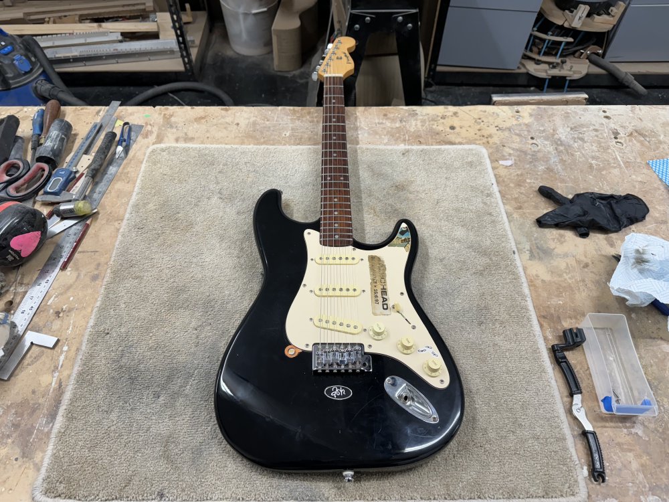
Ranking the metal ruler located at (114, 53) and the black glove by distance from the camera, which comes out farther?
The metal ruler
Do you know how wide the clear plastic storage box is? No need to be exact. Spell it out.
Eight centimetres
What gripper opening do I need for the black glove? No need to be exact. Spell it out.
Eight centimetres
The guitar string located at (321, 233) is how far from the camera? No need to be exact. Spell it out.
Eighty-six centimetres
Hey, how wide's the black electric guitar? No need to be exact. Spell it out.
Twenty-nine centimetres
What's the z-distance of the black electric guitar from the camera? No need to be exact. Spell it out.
Seventy-five centimetres
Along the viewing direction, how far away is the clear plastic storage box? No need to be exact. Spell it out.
Eighty centimetres
